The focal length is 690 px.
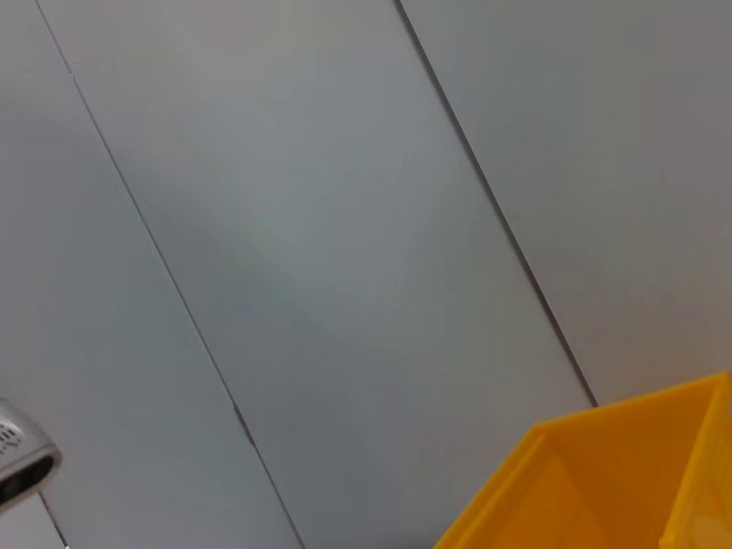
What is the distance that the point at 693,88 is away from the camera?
0.46 m

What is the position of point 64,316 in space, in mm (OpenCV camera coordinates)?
(-379, 49, 856)

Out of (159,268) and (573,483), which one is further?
(159,268)

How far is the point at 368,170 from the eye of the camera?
60.5 centimetres

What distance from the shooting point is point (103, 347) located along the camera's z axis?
839 millimetres

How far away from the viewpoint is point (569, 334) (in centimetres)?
55.3

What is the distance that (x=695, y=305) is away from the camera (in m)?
0.50

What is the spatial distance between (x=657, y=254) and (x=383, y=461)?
331 mm

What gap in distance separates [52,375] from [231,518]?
30.4 cm

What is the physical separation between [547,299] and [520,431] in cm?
12.4

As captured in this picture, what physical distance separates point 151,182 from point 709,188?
53.1 cm

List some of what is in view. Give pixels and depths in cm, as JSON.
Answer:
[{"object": "trash can", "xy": [595, 480], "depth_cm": 49.6}]

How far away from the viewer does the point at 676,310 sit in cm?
50.5

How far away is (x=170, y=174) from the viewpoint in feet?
2.35

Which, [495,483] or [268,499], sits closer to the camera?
[495,483]

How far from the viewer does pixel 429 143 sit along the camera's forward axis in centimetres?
57.1

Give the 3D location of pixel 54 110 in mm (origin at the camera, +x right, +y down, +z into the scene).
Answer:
(-352, -183, 771)

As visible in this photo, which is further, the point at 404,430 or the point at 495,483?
the point at 404,430
